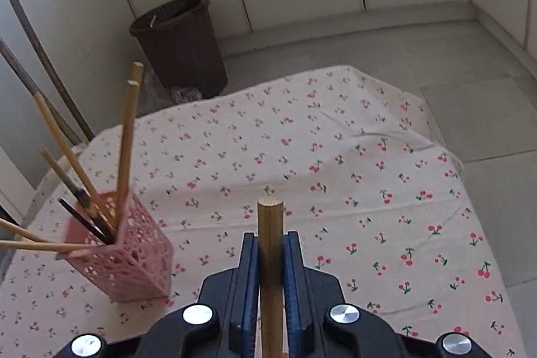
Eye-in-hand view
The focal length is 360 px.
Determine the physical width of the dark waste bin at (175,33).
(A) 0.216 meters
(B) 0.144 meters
(A)
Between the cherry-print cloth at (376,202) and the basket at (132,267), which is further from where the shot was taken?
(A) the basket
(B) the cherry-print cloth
(B)
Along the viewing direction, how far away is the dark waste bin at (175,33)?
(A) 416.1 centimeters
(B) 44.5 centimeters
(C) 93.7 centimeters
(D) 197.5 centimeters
(C)
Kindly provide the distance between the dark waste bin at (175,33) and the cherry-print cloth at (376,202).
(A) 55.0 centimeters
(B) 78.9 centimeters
(B)
